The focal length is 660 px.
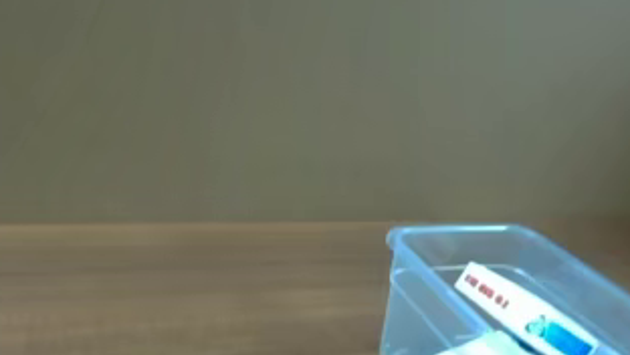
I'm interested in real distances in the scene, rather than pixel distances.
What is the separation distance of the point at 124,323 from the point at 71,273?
0.274 ft

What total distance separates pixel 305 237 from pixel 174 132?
17.4 cm

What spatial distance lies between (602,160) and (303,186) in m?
0.386

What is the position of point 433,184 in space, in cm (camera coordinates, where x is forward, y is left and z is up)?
(75.1, -13.1, -0.8)

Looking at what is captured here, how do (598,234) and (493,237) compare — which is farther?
(598,234)

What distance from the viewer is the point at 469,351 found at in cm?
39.5

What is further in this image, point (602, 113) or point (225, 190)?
point (602, 113)

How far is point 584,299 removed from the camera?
479 millimetres

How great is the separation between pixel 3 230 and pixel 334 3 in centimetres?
37.5

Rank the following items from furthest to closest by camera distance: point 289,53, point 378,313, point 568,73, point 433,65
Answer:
point 568,73 > point 433,65 > point 289,53 > point 378,313

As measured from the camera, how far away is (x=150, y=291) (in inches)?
21.15

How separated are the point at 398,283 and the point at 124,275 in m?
0.234

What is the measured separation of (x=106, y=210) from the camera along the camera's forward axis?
2.051 feet

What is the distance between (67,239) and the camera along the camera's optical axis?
23.30 inches

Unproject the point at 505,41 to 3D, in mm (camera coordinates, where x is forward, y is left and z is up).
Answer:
(705, -199, 144)

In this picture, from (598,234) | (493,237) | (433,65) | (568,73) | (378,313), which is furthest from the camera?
(598,234)

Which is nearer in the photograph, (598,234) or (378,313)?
(378,313)

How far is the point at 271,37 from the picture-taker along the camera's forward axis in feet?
2.008

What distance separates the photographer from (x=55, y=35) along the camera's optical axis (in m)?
0.543

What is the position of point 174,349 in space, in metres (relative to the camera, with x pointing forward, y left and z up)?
(0.472, 0.103, -0.125)

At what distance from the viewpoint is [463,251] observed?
51.1 cm

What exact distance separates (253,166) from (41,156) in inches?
8.03

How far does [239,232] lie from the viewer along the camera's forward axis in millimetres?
664
